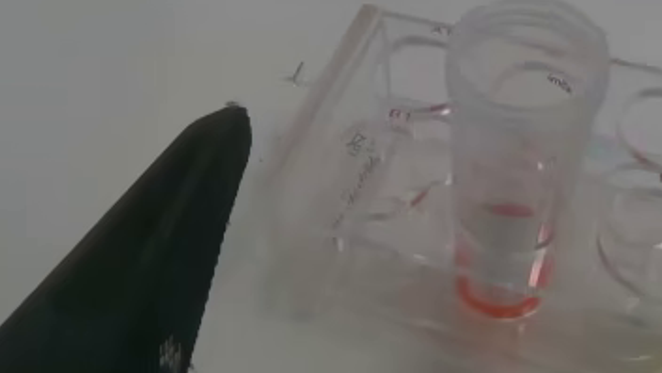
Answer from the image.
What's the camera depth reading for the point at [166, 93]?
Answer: 31 centimeters
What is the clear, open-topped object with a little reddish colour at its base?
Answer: It is a clear plastic tube standing upright.
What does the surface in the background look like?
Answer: It is a plain, pale grey or off-white surface.
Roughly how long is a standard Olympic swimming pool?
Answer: 50 metres
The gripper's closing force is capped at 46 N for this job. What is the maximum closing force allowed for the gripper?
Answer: The closing force is capped at 46 N.
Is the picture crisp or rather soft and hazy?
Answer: The picture is rather soft and hazy, with low contrast.
